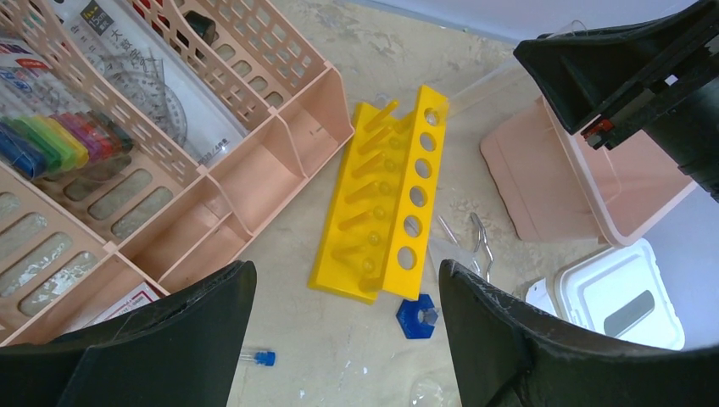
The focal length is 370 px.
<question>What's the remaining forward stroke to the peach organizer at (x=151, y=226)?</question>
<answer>8.6 centimetres from the fingertips.</answer>
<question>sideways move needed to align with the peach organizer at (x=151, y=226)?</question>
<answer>Looks like 14.8 centimetres left.</answer>
